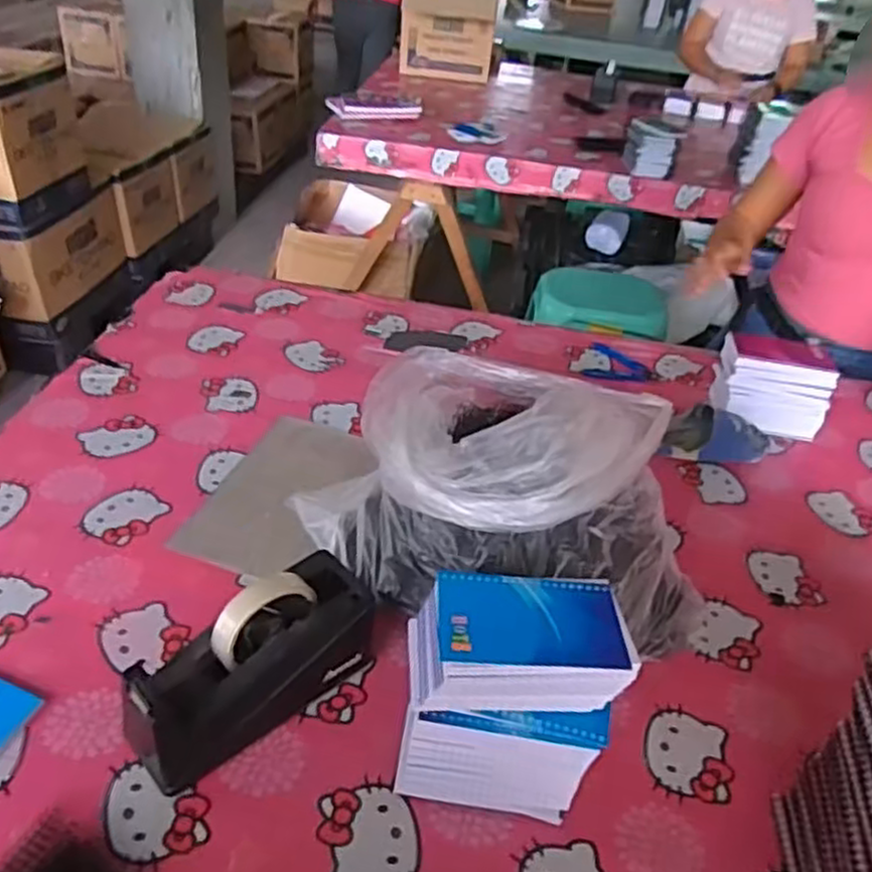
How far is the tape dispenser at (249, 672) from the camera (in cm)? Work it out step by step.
Opposite edges: (132, 751), (364, 586)
Actual size ≈ 22.7 cm
Size in the image = sqrt((364 - 132)^2 + (751 - 586)^2) = 285 px
Focal length ≈ 750 px
Distance = focal length * actual size / size in the image = 750 * 22.7 / 285 = 59.7 cm
